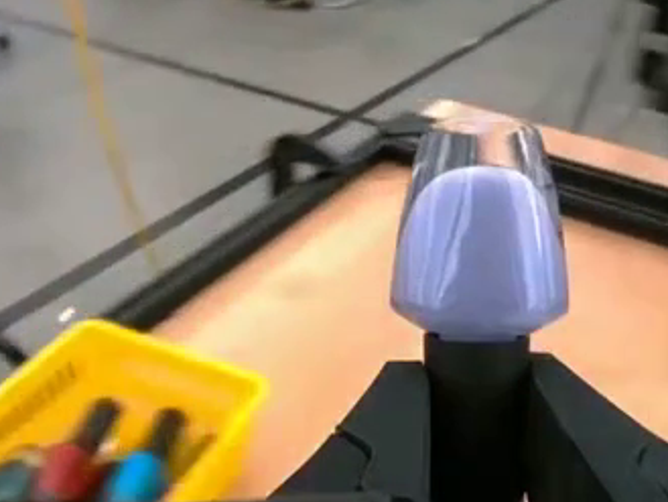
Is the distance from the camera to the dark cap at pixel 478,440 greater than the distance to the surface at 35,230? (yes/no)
no
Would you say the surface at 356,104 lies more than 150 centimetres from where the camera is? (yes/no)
yes
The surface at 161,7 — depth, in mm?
4072 millimetres
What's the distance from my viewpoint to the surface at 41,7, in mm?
3978 millimetres
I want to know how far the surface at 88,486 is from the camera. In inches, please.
12.3 inches
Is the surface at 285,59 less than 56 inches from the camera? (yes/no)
no
